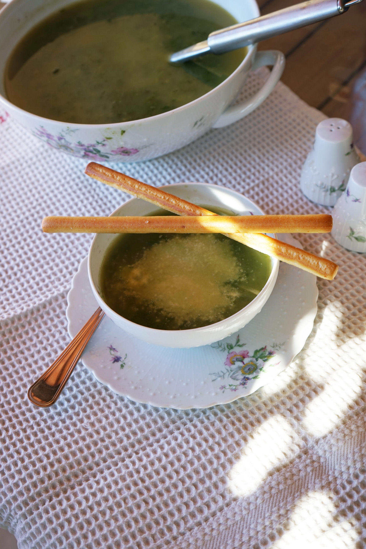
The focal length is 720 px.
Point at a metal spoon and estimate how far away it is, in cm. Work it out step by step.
Location: (63, 365)
Endpoints: (35, 404), (101, 310)
Span in pixels = √((101 - 35)² + (404 - 310)²) = 115 px
Real span ≈ 8.2 cm
Distance = focal length · real span / span in pixels = 720 · 8.2 / 115 = 51.3 cm
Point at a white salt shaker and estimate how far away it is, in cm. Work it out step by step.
Location: (329, 162)
Endpoints: (319, 204), (341, 118)
Span in pixels = √((341 - 319)² + (204 - 118)²) = 89 px
Real span ≈ 7.0 cm
Distance = focal length · real span / span in pixels = 720 · 7.0 / 89 = 56.6 cm
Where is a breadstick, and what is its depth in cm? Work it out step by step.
Location: (191, 224)
Endpoints: (41, 224), (331, 222)
Span in pixels = √((331 - 41)² + (224 - 222)²) = 290 px
Real span ≈ 19.6 cm
Distance = focal length · real span / span in pixels = 720 · 19.6 / 290 = 48.7 cm
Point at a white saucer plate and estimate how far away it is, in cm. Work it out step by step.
Location: (204, 362)
Endpoints: (84, 364), (310, 331)
Span in pixels = √((310 - 84)² + (364 - 331)²) = 228 px
Real span ≈ 16.0 cm
Distance = focal length · real span / span in pixels = 720 · 16.0 / 228 = 50.5 cm
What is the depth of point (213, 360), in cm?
50.2
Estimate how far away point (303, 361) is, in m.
0.511
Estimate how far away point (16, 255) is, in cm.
60.3
